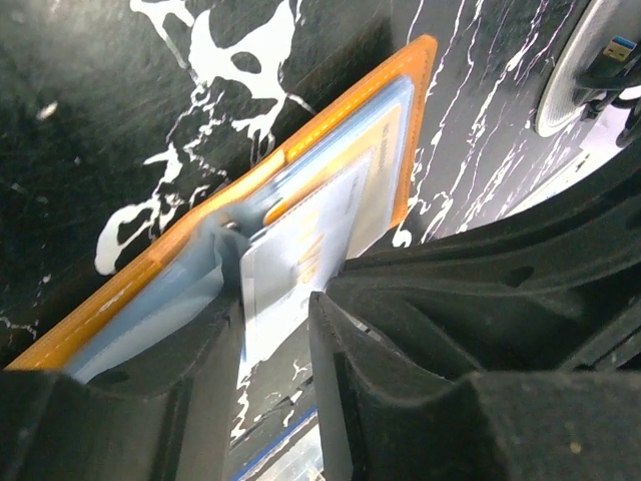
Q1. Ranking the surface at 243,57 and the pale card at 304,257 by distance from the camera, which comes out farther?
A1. the pale card at 304,257

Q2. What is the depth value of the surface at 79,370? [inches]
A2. 4.1 in

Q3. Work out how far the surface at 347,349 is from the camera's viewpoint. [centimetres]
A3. 9.1 cm

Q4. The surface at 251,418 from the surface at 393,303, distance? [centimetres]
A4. 14.7 cm

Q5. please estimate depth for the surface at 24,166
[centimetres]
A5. 7.1 cm

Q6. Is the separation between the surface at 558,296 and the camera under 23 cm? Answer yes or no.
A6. yes

